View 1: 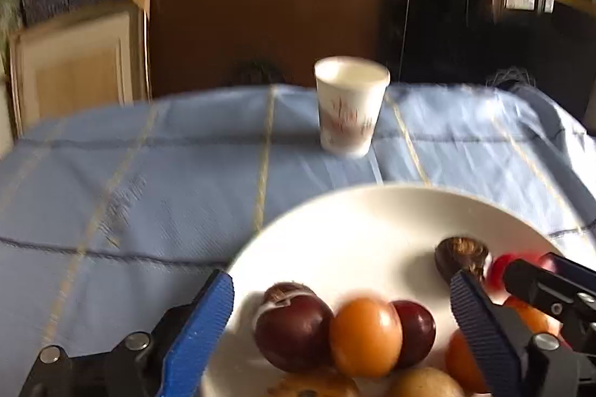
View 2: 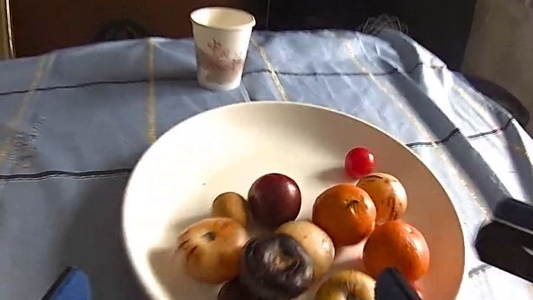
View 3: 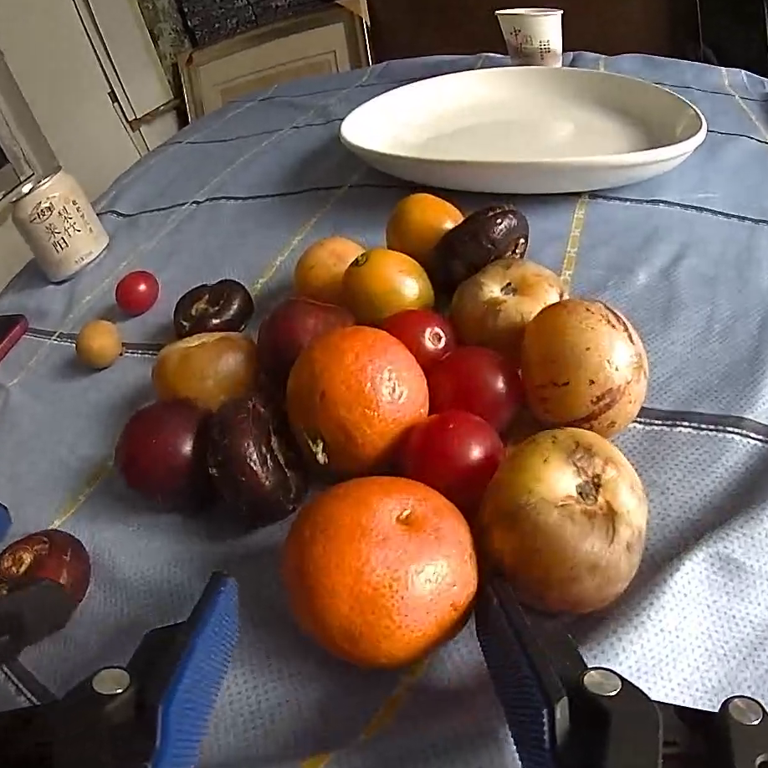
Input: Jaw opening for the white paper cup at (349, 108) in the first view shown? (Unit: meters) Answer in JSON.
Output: {"result_m": 0.060}
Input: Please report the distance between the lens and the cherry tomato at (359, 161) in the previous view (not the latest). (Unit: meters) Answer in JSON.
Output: {"result_m": 0.305}
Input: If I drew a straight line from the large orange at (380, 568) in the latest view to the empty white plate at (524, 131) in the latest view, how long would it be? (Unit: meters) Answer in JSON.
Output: {"result_m": 0.355}
